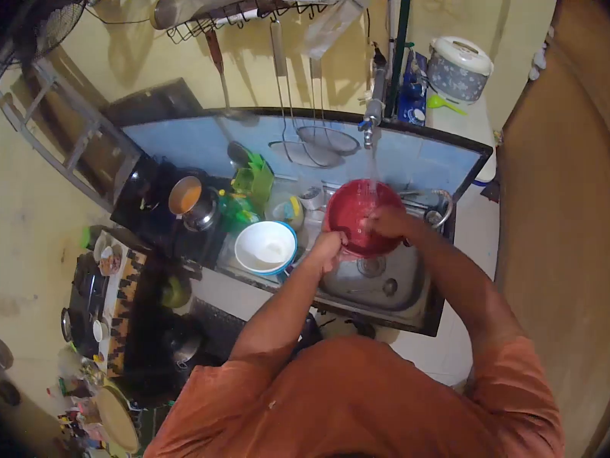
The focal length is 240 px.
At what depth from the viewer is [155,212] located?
1081 millimetres

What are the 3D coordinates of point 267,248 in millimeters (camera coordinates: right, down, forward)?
(-114, 59, 720)

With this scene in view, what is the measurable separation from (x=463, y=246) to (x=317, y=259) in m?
1.202

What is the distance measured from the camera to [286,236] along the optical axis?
0.731 m

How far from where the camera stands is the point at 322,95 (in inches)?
22.91

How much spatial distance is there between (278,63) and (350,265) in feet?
2.261

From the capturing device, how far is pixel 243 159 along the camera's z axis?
0.804 meters

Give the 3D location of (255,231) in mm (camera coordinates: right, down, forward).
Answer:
(-154, 9, 717)

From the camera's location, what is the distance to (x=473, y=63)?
50.3cm

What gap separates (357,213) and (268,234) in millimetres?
282

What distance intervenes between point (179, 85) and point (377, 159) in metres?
0.714

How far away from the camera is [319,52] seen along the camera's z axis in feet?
1.004

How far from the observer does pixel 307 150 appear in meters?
0.586

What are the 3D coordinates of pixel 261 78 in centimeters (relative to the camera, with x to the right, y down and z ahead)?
(-13.0, -43.3, 57.4)

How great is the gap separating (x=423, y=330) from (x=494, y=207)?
1.314 m

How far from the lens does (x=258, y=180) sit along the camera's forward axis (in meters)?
0.810

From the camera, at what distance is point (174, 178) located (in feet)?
3.492

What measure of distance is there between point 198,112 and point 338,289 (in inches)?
33.40
